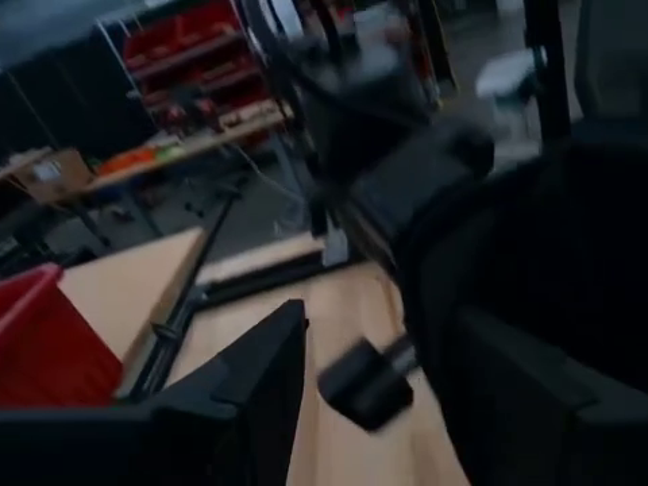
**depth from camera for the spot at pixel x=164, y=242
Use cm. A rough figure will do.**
I'd say 118 cm.

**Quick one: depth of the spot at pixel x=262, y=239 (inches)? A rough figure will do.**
The spot at pixel x=262, y=239 sits about 121 in away.

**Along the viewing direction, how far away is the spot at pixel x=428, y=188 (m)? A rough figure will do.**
It's 0.19 m away.

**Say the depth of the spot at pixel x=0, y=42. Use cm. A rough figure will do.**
Looks like 417 cm.

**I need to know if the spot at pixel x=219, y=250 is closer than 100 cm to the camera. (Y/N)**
N.

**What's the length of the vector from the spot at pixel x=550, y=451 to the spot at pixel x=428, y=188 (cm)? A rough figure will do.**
Around 14 cm, point to point.

